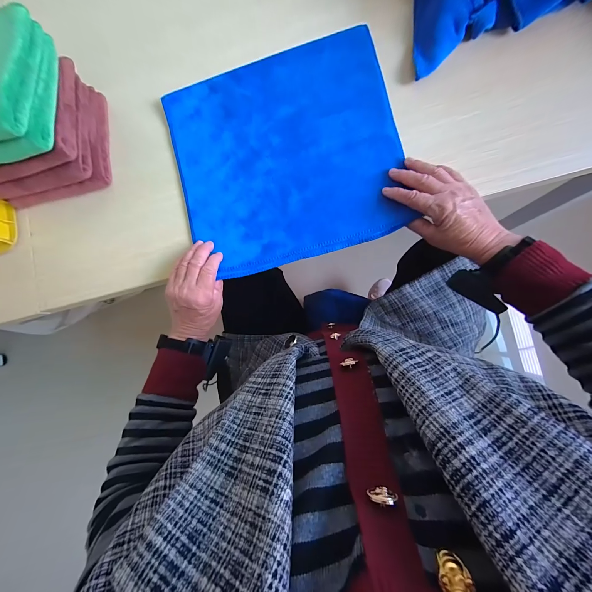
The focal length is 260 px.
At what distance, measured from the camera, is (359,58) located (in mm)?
400

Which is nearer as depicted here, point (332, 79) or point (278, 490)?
point (278, 490)

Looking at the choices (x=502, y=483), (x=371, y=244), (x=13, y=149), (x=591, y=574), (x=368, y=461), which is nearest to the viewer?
(x=591, y=574)

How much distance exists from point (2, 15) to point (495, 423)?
2.112 feet

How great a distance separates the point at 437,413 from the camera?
0.490ft

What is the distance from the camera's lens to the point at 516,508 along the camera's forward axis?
4.52 inches

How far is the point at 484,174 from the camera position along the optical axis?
37.1 centimetres

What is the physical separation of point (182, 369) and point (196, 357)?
0.024 m

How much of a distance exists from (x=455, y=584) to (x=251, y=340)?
0.420m

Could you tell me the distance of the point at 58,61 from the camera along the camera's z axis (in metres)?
0.383

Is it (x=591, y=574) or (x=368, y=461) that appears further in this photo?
(x=368, y=461)

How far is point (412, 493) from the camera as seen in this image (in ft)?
0.484

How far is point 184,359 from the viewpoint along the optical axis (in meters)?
0.373

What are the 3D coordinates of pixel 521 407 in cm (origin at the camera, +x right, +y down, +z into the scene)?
(12.6, 6.2, 14.5)

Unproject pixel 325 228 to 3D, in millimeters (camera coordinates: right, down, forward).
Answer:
(43, -98, 378)

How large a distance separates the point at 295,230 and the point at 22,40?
1.342ft

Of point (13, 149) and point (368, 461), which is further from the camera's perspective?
point (13, 149)

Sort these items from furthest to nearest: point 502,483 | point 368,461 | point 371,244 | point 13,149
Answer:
1. point 371,244
2. point 13,149
3. point 368,461
4. point 502,483

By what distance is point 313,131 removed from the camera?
39.7 cm

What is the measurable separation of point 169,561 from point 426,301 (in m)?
0.457

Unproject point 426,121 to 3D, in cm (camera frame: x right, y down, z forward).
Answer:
(19.3, -25.7, 38.4)

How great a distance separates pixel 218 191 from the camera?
405 millimetres

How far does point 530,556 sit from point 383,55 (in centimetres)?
56.1
